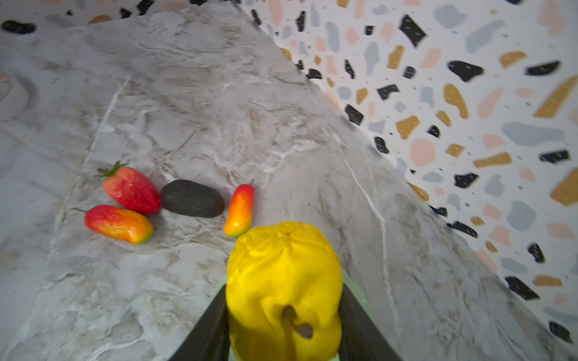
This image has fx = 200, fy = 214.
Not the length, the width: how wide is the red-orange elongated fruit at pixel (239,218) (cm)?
roughly 3.6 centimeters

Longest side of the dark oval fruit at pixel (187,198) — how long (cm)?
roughly 8.9 centimeters

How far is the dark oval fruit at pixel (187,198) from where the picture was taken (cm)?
roughly 28.9 centimeters

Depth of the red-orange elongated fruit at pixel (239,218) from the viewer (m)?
roughly 0.307 meters

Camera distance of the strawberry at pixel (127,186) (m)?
roughly 0.277 meters

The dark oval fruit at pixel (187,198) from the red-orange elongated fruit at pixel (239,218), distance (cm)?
roughly 7.9 centimeters

